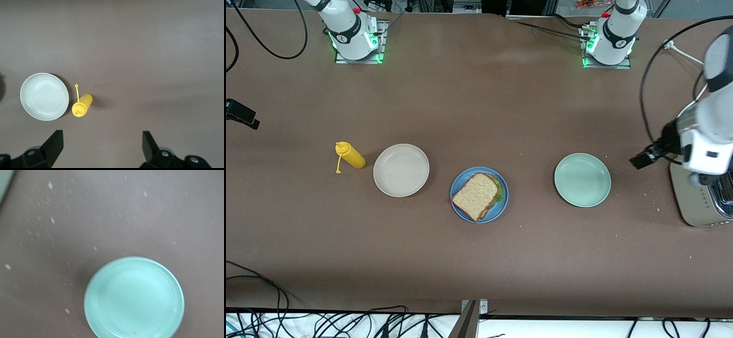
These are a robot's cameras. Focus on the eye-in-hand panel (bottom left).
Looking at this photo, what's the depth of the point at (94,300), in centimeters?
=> The camera sees the point at (94,300) at a depth of 49.7 centimeters.
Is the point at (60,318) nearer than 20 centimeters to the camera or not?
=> Nope.
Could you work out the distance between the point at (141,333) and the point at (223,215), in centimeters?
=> The Euclidean distance from the point at (141,333) to the point at (223,215) measures 28.9 centimeters.
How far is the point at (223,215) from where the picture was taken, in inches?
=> From where the picture was taken, the point at (223,215) is about 18.8 inches away.
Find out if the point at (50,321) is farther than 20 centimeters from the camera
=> Yep.
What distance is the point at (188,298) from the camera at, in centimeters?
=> The camera is separated from the point at (188,298) by 49.9 centimeters.
